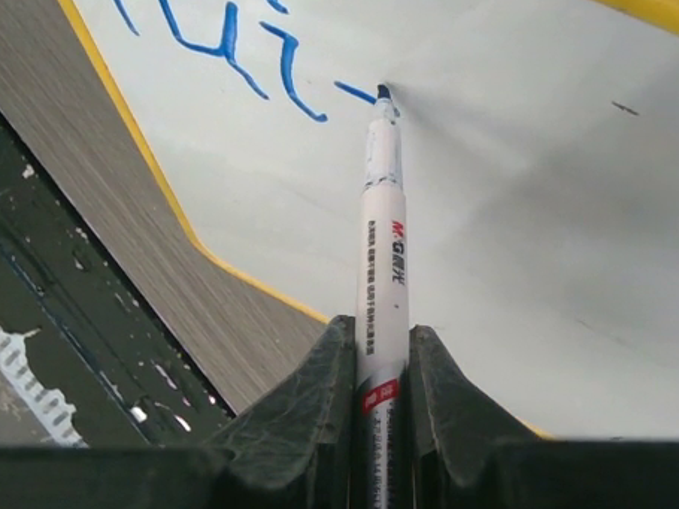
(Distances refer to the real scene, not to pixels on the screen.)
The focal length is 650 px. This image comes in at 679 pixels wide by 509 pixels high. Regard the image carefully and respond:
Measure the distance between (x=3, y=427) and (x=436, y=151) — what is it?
1.454ft

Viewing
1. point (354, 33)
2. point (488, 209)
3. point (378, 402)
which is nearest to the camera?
point (378, 402)

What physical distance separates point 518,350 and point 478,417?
182 mm

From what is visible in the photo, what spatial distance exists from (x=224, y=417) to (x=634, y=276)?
0.318 m

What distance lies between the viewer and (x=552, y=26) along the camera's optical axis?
123 mm

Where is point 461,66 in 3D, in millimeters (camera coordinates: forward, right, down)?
(146, 28, -43)

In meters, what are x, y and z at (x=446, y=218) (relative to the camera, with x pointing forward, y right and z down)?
(0.204, 0.035, -0.011)

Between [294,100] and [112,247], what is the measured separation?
27.9cm

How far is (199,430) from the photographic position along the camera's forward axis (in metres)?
0.440

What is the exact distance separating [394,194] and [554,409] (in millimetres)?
200

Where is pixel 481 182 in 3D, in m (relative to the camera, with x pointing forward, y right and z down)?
(0.178, 0.040, -0.020)

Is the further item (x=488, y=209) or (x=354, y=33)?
(x=488, y=209)

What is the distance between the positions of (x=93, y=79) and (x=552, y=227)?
0.342 meters

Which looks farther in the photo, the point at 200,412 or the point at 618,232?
the point at 200,412

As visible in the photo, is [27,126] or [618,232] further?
[27,126]

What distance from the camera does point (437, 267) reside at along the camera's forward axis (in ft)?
0.775

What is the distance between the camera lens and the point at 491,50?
137 millimetres

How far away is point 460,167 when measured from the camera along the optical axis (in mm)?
178

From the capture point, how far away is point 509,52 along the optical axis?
135mm

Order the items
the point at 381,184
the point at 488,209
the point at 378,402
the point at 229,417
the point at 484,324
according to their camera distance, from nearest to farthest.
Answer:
the point at 378,402, the point at 381,184, the point at 488,209, the point at 484,324, the point at 229,417

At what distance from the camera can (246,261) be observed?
35.2 cm

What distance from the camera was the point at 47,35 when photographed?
42.8 cm

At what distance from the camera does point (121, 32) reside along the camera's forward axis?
216 millimetres
